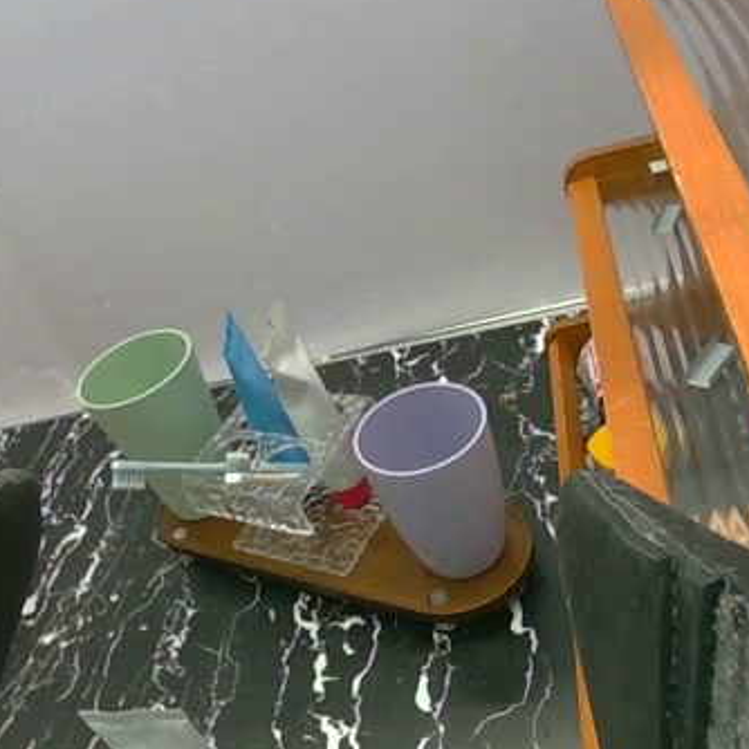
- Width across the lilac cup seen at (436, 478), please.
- Approx. 6.8 centimeters
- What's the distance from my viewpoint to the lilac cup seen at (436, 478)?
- Approx. 47.6 centimeters
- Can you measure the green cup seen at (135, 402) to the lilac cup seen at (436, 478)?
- Approx. 22.1 centimeters
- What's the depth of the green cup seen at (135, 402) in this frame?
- Approx. 58.6 centimeters
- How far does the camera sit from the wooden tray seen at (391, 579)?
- Approx. 56.2 centimeters
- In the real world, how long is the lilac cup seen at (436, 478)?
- Approx. 11.6 centimeters
